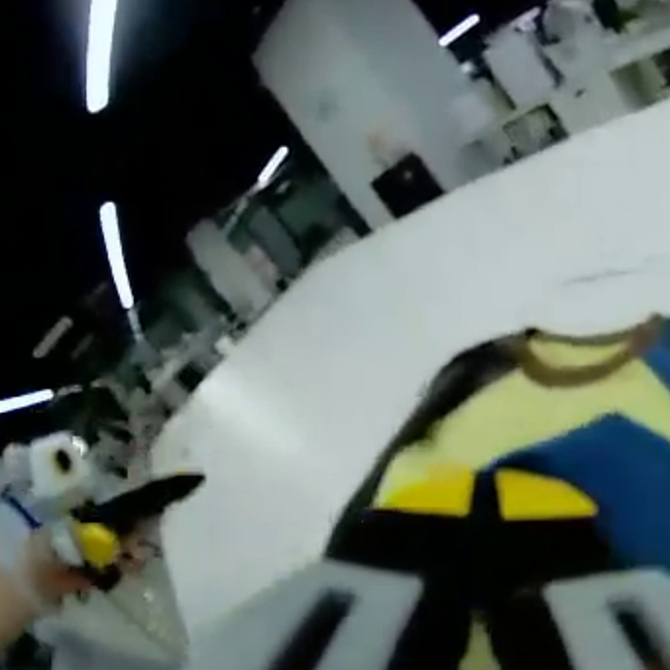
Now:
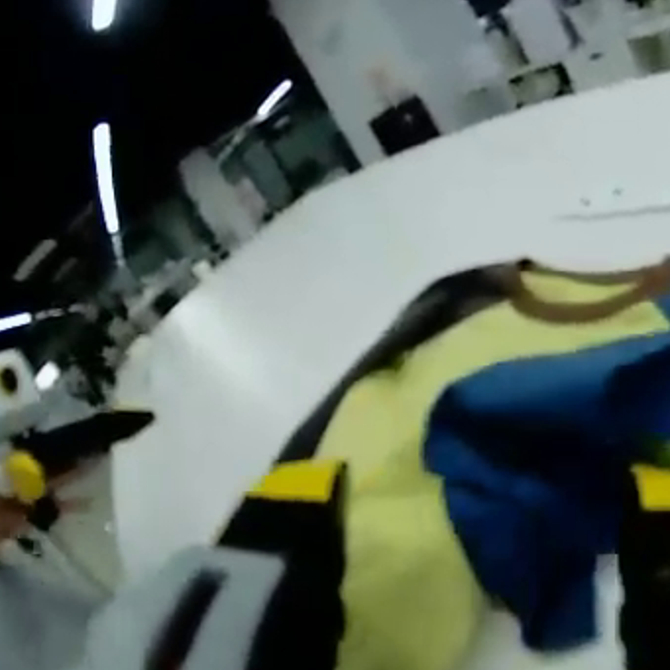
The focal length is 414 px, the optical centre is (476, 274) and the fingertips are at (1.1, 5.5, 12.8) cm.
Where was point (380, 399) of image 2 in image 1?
[422, 467]
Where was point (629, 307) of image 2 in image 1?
[623, 365]
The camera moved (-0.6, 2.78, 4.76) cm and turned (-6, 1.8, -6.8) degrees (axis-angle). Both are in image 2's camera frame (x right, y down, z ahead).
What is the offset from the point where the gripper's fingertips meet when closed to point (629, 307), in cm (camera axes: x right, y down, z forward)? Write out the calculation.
Same point in image 1: (623, 365)
Lens distortion: small
Without the rotation = (623, 365) rotated by (6, -1.8, 6.8) degrees = (597, 335)
Disparity in x = 597 − 629 = -32 px
Pixels from centre = 597 − 476 = 121 px
Depth = (focal length × move right − pixels from centre × move ahead) / disparity = (414 × (-0.6) − 121 × 4.76) / (-32) = (-248.4 − 575.96) / (-32) = -824.36 / (-32) = 25.8 cm
Right of the camera ≈ 10.0 cm
Down from the camera ≈ 2.2 cm
Offset = (right, down, depth) − fingertips = (10.0, 2.2, 25.8) − (1.1, 5.5, 12.8) = (8.9, -3.3, 13.0) cm
Between the fingers? no
